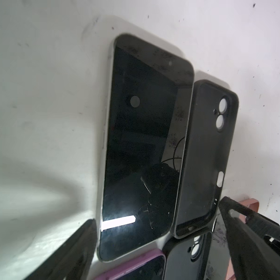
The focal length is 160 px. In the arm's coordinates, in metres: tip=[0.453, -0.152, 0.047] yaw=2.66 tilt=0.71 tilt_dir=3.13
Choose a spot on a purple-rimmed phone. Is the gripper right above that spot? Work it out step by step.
Purple-rimmed phone: at (134, 269)
Spot straight below the gripper: (133, 202)
Offset right in the picture ≈ -0.003 m
Offset up in the picture ≈ -0.052 m
Picture right, in the arm's axes = (cos(yaw), sin(yaw)) = (cos(2.66), sin(2.66)) = (-0.886, 0.463)
Picture up, in the arm's axes = (-sin(yaw), cos(yaw)) = (-0.463, -0.886)
Move = offset right × picture right + offset up × picture up = -0.003 × (-0.886, 0.463) + (-0.052) × (-0.463, -0.886) = (0.027, 0.045) m
New position = tip + move = (0.453, -0.152) + (0.027, 0.045) = (0.480, -0.107) m
Distance to move = √(0.027² + 0.045²) = 0.052 m
Lined up (within 0.02 m)? 0.052 ≥ 0.02, so no
